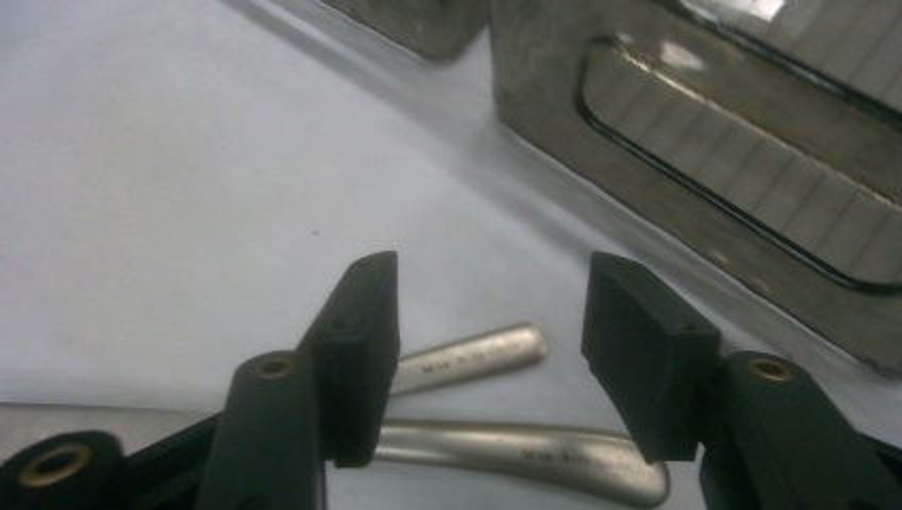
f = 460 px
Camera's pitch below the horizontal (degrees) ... 71 degrees
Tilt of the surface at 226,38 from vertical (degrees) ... 90 degrees
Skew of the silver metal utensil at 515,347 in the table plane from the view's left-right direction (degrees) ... 14 degrees
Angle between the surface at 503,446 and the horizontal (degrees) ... 9 degrees
